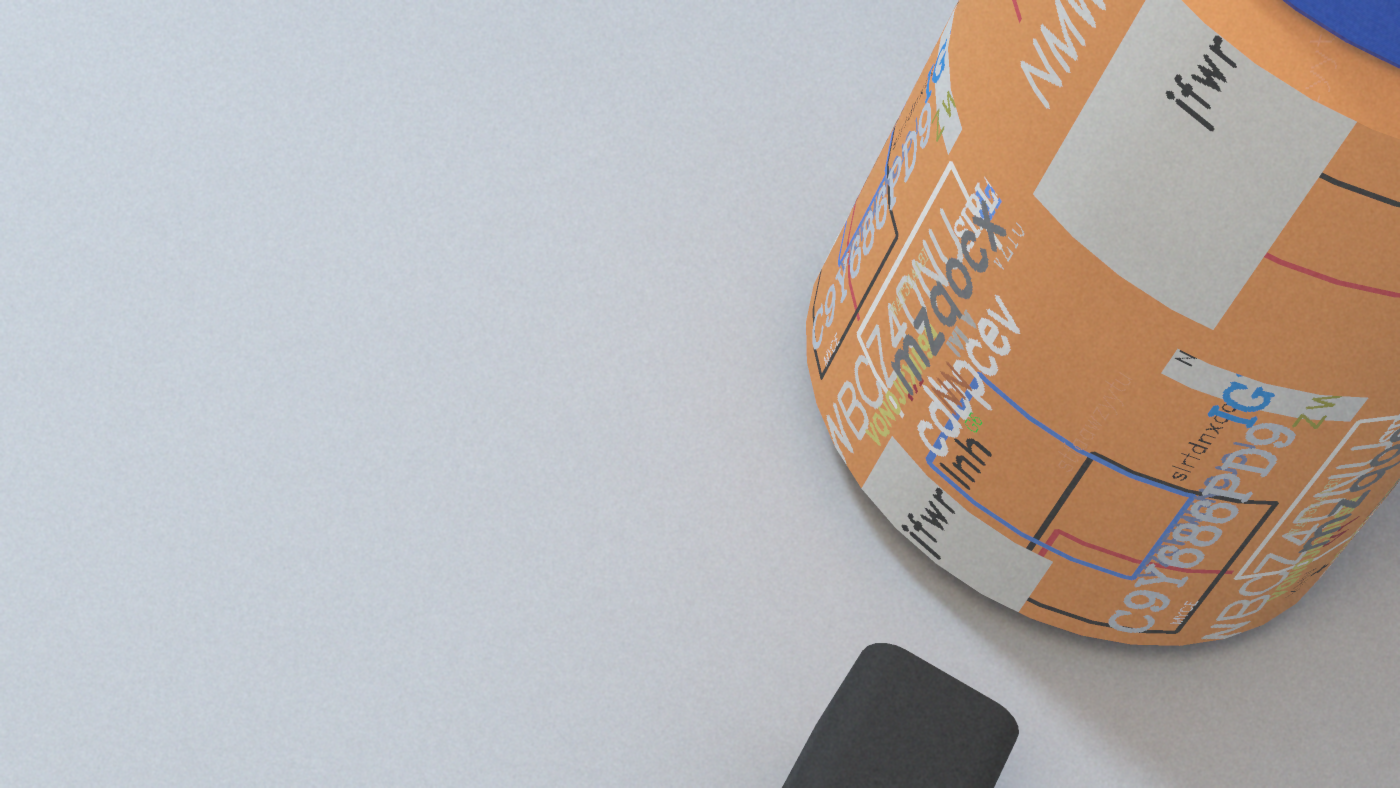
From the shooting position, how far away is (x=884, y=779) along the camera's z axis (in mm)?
351

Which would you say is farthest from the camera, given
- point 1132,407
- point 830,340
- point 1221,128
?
point 830,340

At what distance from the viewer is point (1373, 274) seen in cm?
34.3

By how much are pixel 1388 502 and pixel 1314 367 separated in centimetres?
9.5

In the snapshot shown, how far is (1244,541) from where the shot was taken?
15.19 inches

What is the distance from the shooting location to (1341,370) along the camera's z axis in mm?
357

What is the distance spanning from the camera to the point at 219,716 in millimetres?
360

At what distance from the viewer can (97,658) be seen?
0.360m

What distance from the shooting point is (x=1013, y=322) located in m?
0.370

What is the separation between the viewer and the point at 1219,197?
0.340 m

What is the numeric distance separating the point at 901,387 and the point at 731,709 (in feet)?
0.162

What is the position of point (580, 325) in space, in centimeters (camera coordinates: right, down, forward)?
(-1.7, -1.0, 41.7)

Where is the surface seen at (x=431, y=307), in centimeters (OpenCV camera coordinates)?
(-3.8, -1.2, 41.1)

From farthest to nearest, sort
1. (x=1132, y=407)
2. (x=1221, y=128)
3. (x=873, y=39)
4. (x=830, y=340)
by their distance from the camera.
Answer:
(x=873, y=39), (x=830, y=340), (x=1132, y=407), (x=1221, y=128)

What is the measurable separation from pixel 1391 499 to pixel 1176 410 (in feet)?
0.307

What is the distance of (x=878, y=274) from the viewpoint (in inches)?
15.52

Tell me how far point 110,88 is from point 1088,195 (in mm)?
150

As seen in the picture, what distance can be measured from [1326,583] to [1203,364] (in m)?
0.085

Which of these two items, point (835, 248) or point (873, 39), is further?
point (873, 39)

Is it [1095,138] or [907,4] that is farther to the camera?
[907,4]

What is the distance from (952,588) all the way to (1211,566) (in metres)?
0.038

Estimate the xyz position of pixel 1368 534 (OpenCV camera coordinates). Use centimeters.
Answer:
(10.1, 2.1, 43.9)

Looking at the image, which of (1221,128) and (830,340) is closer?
(1221,128)
